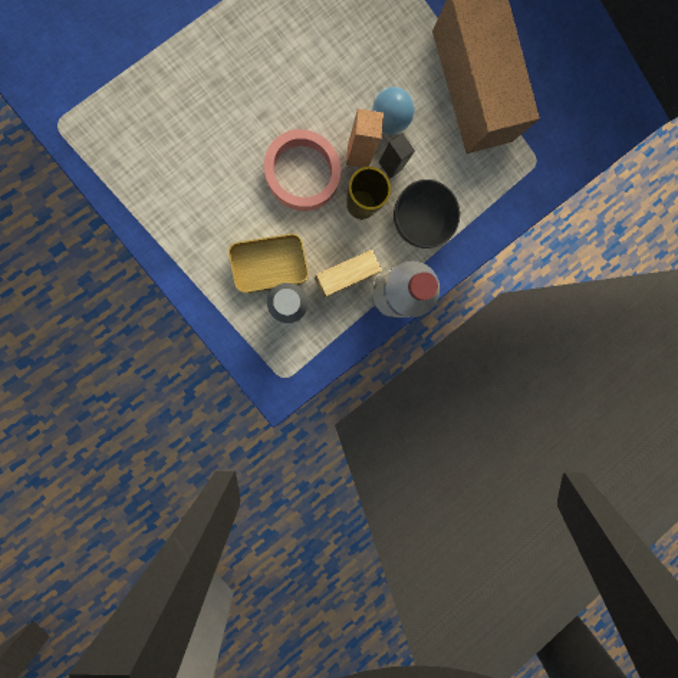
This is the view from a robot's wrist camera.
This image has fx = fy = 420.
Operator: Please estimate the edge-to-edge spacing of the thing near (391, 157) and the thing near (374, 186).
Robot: 0.030m.
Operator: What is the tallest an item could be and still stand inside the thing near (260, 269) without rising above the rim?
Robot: 0.021m.
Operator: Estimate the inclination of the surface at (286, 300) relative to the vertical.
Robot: 90 degrees.
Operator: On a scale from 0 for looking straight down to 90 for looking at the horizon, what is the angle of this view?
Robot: 6 degrees.
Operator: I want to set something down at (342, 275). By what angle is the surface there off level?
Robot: 0 degrees.
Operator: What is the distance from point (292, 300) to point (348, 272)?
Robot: 0.095m.
